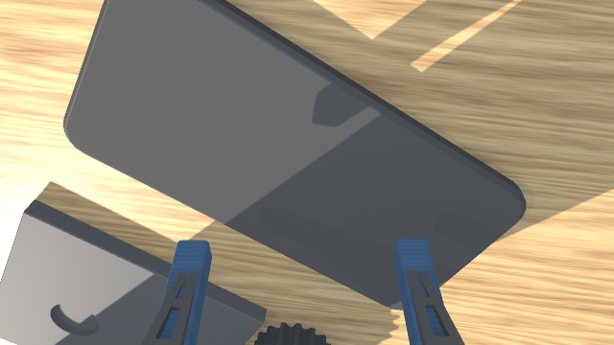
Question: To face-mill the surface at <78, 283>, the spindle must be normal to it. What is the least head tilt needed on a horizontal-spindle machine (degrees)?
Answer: 90°

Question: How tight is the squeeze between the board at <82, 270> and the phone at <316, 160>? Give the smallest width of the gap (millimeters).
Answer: 39 millimeters

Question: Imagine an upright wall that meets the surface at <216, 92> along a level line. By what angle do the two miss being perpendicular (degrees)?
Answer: 0°

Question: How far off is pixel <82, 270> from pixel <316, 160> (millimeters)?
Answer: 115 millimeters

